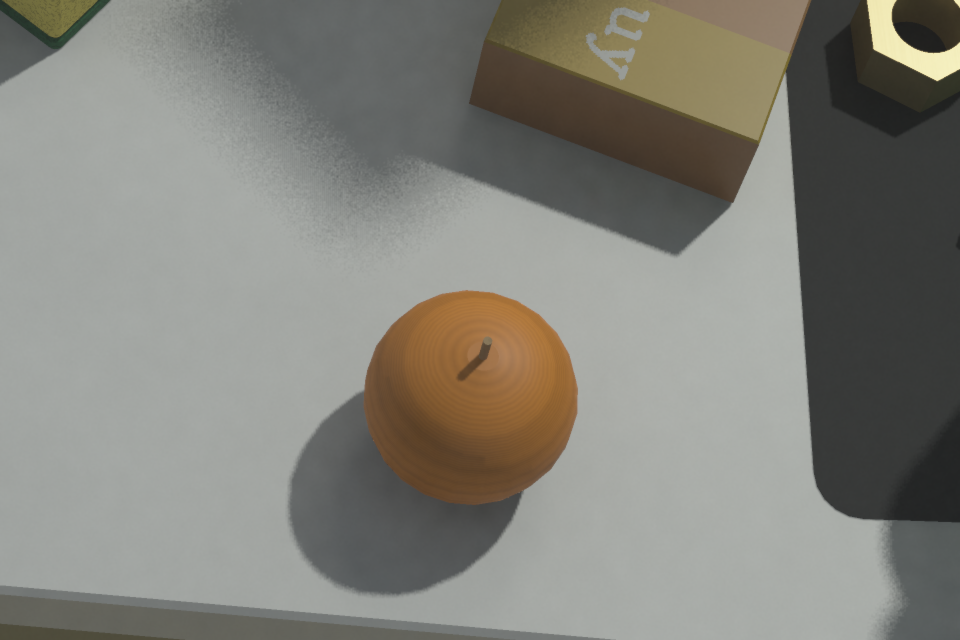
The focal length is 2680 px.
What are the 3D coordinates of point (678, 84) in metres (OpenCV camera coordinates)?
(0.060, -0.071, 0.808)

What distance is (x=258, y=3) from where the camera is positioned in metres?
0.848

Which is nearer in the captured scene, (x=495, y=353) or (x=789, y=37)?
(x=495, y=353)

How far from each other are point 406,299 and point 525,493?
7.1 centimetres

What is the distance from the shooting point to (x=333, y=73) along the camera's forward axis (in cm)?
84.1

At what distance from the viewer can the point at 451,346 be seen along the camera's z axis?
0.744 meters

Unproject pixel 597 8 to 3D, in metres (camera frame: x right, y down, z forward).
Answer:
(0.036, -0.095, 0.816)

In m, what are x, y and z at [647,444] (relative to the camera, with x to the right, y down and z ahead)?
(0.050, 0.037, 0.799)

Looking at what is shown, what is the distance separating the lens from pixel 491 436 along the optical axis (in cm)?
74.0

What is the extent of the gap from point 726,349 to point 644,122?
0.073 m

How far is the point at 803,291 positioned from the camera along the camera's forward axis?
32.58 inches

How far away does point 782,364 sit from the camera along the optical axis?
816mm

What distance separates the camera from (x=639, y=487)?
793mm

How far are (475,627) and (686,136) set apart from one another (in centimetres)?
16.4

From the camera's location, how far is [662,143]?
0.822m

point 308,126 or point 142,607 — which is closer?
point 142,607

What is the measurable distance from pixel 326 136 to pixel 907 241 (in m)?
0.184

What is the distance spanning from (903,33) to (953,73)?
0.110 ft

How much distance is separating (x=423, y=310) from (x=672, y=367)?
94mm

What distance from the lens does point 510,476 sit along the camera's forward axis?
0.749 m
